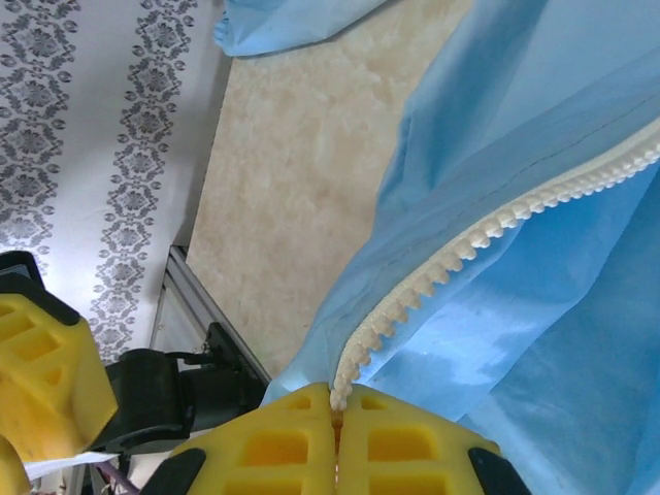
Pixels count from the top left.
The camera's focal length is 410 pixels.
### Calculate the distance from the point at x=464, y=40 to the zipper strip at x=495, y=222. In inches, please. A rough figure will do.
7

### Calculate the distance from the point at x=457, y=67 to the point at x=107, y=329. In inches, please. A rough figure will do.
26

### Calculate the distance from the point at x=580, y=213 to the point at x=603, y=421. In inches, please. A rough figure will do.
4

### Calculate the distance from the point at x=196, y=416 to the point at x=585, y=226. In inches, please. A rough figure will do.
14

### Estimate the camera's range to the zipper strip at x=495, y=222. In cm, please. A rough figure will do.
8

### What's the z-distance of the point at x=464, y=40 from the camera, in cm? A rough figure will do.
21

